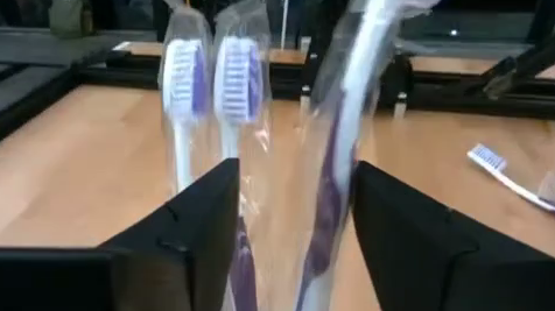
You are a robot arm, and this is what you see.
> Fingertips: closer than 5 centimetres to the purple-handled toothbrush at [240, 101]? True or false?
True
